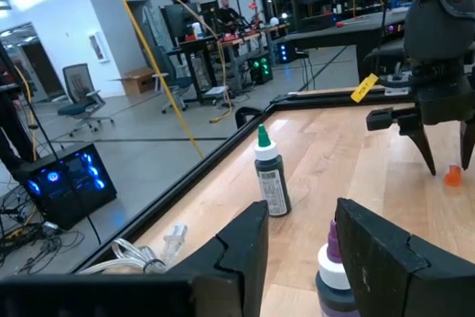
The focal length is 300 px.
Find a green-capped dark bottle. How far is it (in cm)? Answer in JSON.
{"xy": [270, 175], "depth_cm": 36.0}
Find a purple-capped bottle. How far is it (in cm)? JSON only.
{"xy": [334, 272], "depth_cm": 20.8}
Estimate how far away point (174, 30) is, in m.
3.84
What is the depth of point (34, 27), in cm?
487.1
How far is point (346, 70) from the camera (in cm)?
364.7
